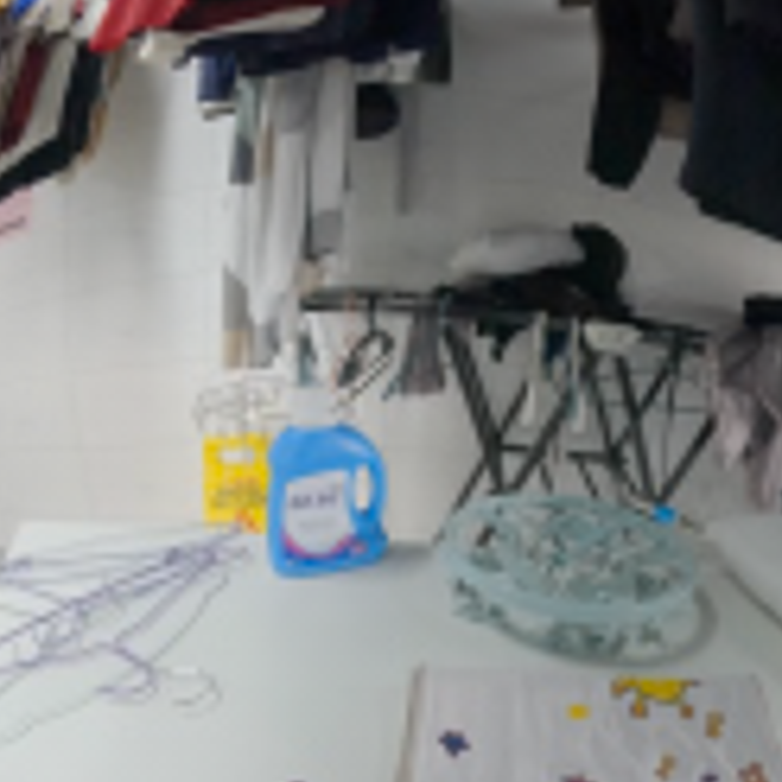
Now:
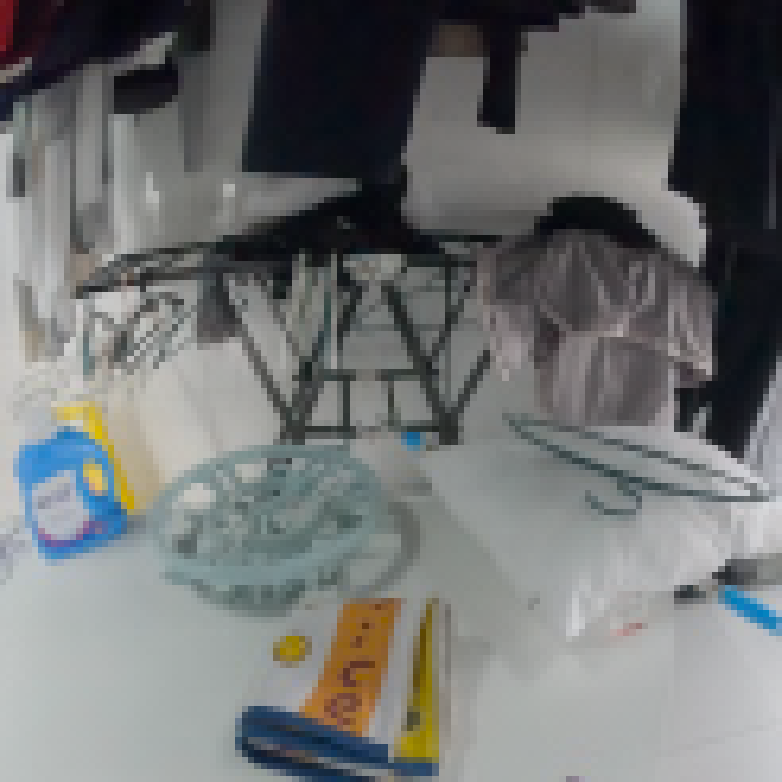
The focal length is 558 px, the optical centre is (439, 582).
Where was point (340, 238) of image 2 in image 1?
[576, 304]
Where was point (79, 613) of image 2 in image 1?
[348, 636]
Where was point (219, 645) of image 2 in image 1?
[550, 689]
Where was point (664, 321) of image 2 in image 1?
out of view
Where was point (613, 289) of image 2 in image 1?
out of view
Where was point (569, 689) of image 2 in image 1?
out of view
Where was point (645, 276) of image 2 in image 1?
out of view
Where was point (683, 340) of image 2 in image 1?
out of view
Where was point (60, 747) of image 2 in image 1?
out of view
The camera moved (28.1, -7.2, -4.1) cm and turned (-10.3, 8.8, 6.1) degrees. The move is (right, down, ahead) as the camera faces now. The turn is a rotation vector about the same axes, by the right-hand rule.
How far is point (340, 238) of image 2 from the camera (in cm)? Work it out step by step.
Same point in image 1: (576, 304)
Lens distortion: too large to triangulate
Depth by eye ≈ 105.1 cm
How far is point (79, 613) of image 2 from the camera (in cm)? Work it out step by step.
Same point in image 1: (348, 636)
Lens distortion: too large to triangulate
Depth by eye ≈ 61.1 cm
